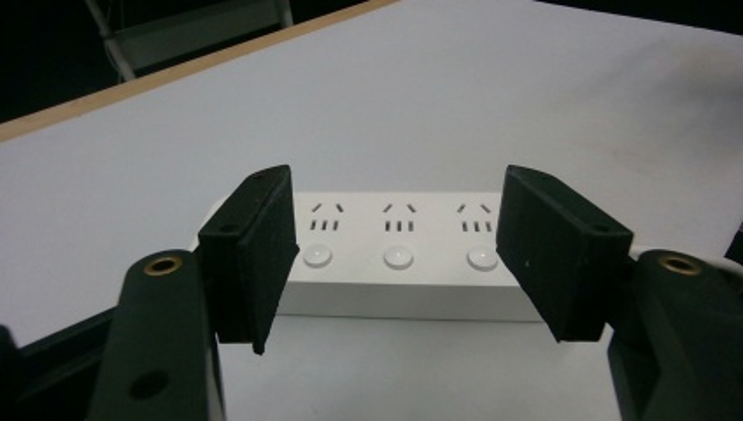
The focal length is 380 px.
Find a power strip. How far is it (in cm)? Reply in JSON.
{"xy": [398, 258], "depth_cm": 19.5}
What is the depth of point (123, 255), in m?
0.253
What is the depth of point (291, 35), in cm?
56.6
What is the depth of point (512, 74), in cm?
40.8
